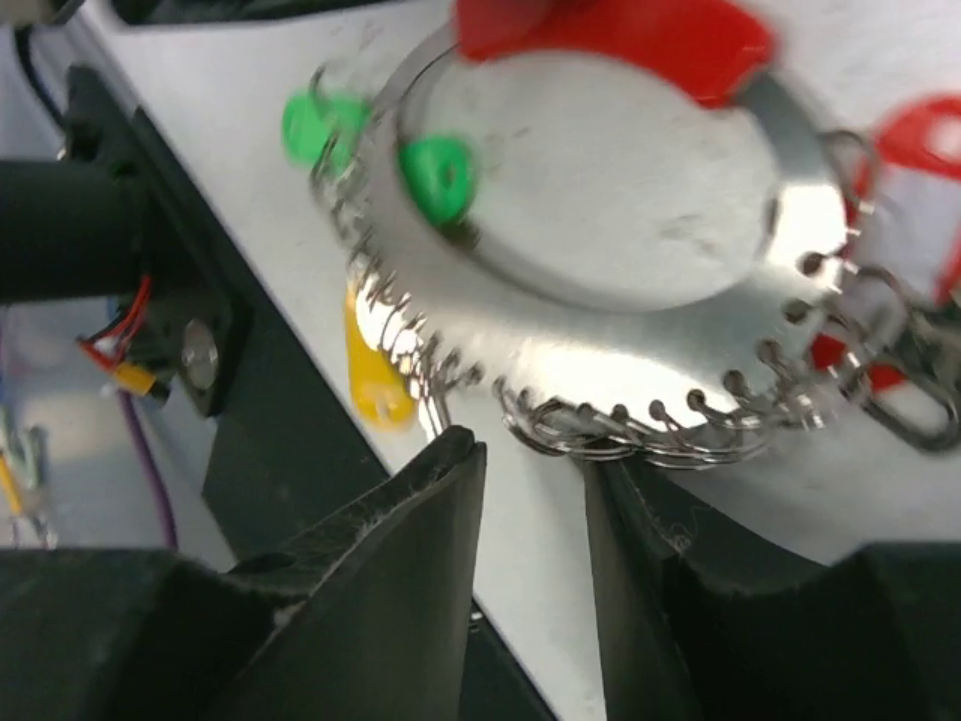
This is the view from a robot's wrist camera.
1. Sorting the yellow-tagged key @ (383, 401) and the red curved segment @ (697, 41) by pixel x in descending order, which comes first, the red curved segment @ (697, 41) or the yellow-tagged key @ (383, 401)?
the red curved segment
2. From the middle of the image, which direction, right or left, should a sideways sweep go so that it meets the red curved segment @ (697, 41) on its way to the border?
right
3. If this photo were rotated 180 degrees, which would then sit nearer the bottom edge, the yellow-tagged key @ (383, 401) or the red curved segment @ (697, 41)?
the red curved segment
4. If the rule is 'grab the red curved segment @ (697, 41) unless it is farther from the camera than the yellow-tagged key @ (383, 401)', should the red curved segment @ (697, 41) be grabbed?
yes
